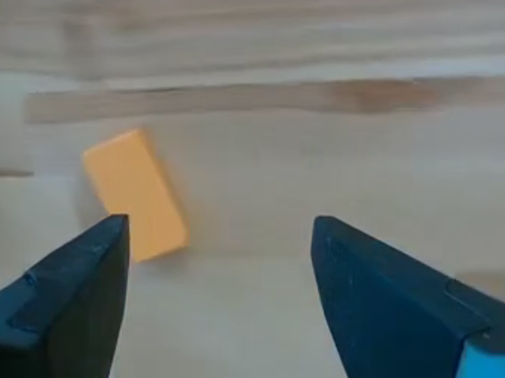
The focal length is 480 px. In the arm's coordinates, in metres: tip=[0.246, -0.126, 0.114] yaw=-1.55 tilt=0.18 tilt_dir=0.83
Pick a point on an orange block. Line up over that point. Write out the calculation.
Orange block: pixel (137, 193)
Where the gripper would land: (241, 138)
Offset right in the image: about -0.051 m
Offset up in the image: about -0.029 m
Image right, in the arm's axes = (cos(yaw), sin(yaw)) = (cos(-1.55), sin(-1.55)) = (0.021, -1.000)
Image up, in the arm's axes = (-sin(yaw), cos(yaw)) = (1.000, 0.021)
Move = offset right * image right + offset up * image up = -0.051 * (0.021, -1.000) + (-0.029) * (1.000, 0.021) = (-0.030, 0.050) m
Target = tip + move = (0.246, -0.126) + (-0.030, 0.050) = (0.216, -0.076) m
Length of the move = sqrt((-0.030)^2 + 0.050^2) = 0.058 m
Lined up to begin with (within 0.02 m)? 0.058 >= 0.02, so no
